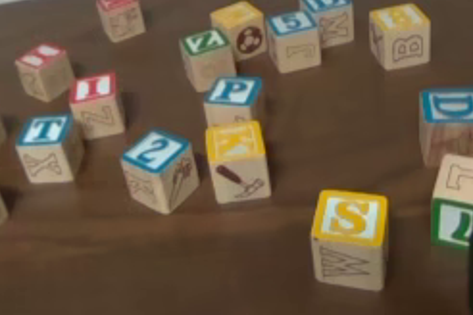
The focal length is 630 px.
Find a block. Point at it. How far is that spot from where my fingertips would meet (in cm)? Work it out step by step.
Where the fingertips would meet: at (146, 295), depth: about 9.5 cm
Block: at (352, 214), depth: about 27.7 cm
Ahead = object depth - fingertip depth = 27.7 - 9.5 = 18.2 cm
Right of the fingertips: about 9.1 cm
Down from the fingertips: about 3.1 cm
Total distance = sqrt(ahead^2 + right^2 + down^2) = sqrt(18.2^2 + 9.1^2 + 3.1^2) = 20.6 cm
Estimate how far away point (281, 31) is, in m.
0.424
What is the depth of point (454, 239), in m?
0.282
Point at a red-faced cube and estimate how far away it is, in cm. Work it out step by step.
Location: (97, 106)
Edge pixels: (90, 77), (101, 135)
Size in pixels = sqrt((101 - 90)^2 + (135 - 77)^2) = 59 px
Real size: about 3.9 cm
Depth = focal length * real size / size in pixels = 630 * 3.9 / 59 = 41.6 cm
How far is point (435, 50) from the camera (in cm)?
42.3
